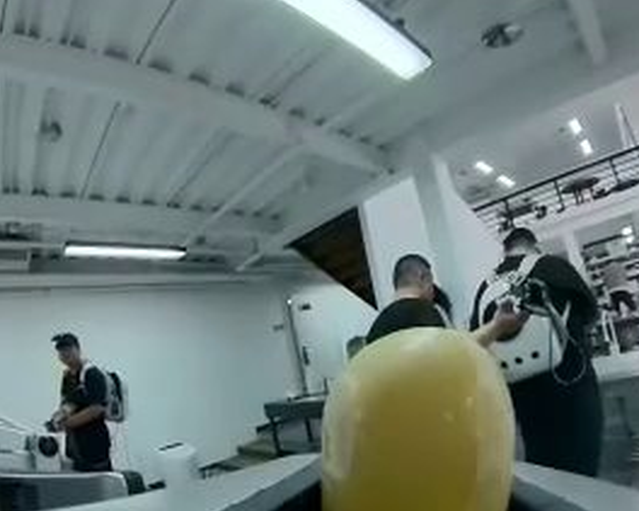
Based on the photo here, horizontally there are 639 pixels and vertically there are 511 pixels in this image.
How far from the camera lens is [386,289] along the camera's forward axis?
3.455 meters

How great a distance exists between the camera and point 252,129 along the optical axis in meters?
2.334

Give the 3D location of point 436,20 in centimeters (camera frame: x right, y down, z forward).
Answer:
(60.0, -133.4, 179.7)

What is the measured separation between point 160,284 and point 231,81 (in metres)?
3.337

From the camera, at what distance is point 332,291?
5.584 metres

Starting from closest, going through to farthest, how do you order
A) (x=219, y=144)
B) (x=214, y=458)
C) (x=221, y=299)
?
(x=219, y=144) < (x=214, y=458) < (x=221, y=299)

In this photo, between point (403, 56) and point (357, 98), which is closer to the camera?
point (403, 56)

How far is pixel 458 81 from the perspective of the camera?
233.9 cm

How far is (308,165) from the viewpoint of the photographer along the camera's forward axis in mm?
3309

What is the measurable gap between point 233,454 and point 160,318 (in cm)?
206.5

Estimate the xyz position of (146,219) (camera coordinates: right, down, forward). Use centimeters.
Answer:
(-163.3, -34.6, 342.4)

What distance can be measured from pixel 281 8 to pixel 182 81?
720 millimetres

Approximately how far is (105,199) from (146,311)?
6.097ft

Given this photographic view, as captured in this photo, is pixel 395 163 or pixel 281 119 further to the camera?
pixel 395 163

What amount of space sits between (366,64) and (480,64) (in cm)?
78.6

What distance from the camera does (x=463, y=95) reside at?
250.3 cm

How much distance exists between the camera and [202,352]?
4883mm

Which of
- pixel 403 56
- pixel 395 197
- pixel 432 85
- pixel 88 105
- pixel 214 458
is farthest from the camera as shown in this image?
pixel 214 458

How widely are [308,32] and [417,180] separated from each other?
1496 mm

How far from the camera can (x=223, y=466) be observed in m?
4.311

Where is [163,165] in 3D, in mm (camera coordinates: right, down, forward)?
(-1252, -709, 2891)

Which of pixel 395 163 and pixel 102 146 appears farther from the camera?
pixel 395 163

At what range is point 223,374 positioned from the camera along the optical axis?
16.390 ft
